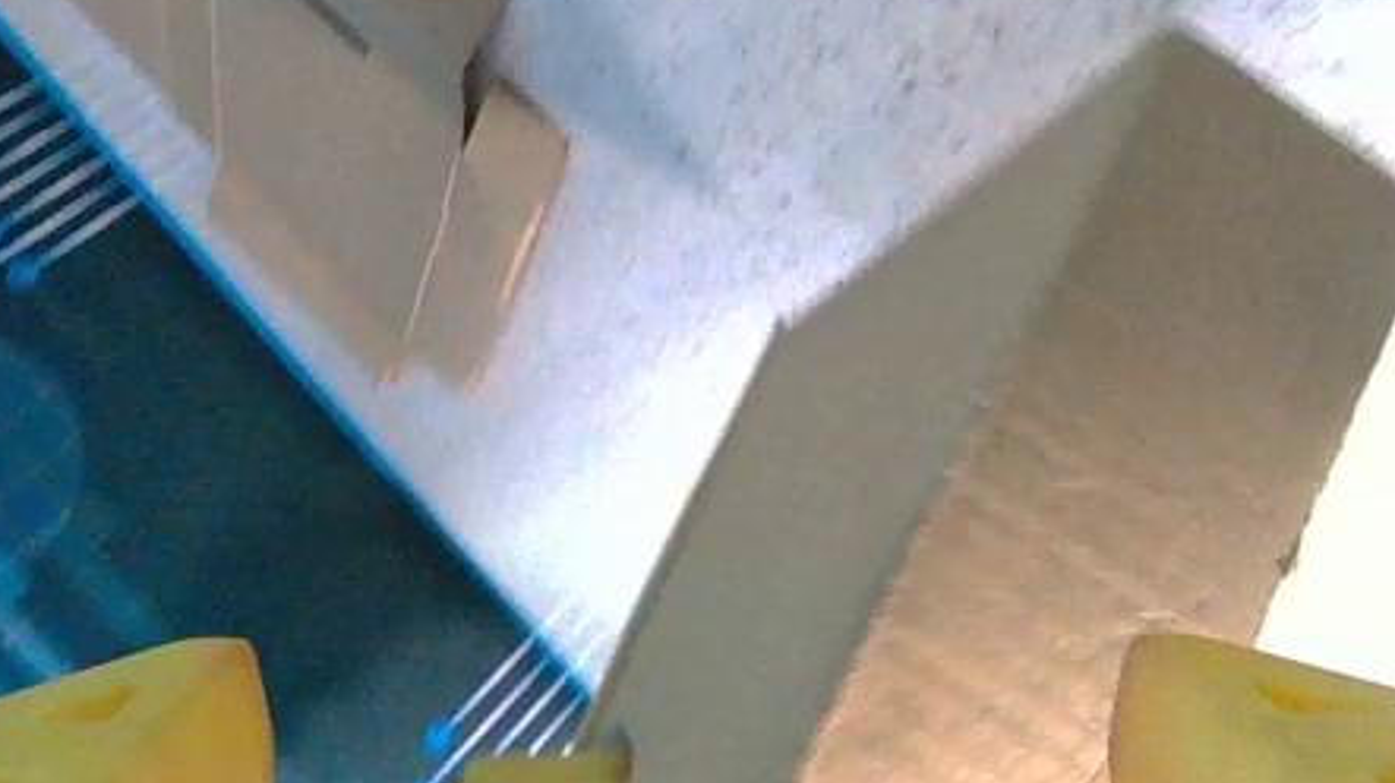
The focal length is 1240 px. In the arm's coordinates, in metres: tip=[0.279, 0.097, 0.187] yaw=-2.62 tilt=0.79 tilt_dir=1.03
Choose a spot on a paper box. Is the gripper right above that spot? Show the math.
Paper box: at (1049, 437)
Going straight down, the gripper lands at: (1176, 145)
Error right in the picture ≈ 0.006 m (measured parallel to the ground, though from here the point appears left of the landing spot)
Error up in the picture ≈ -0.018 m
Picture right, in the arm's axes = (cos(yaw), sin(yaw)) = (cos(-2.62), sin(-2.62)) = (-0.867, -0.498)
Picture up, in the arm's axes = (-sin(yaw), cos(yaw)) = (0.498, -0.867)
Move = error right × picture right + error up × picture up = 0.006 × (-0.867, -0.498) + (-0.018) × (0.498, -0.867) = (-0.014, 0.013) m
Target = tip + move = (0.279, 0.097) + (-0.014, 0.013) = (0.265, 0.110) m
Distance to move = √((-0.014)² + 0.013²) = 0.019 m
Lined up (within 0.02 m)? 0.019 < 0.02, so yes
